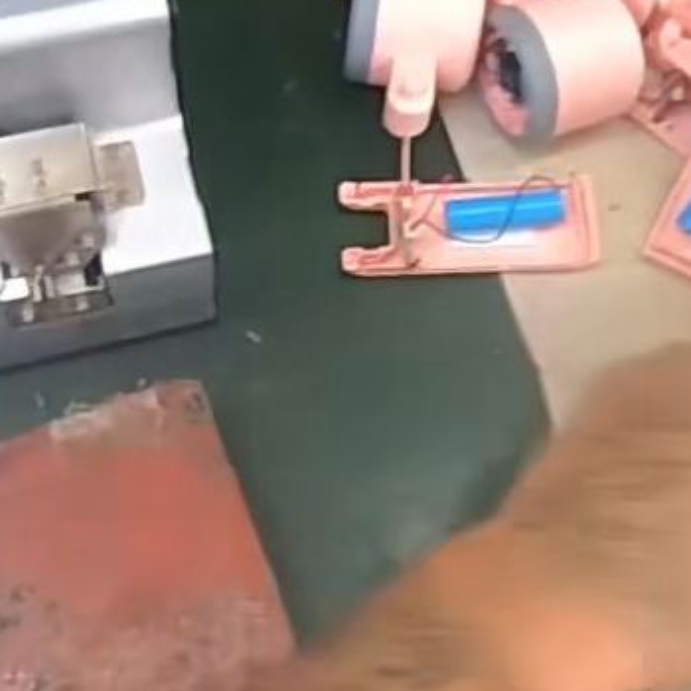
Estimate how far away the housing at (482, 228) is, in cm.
48.2
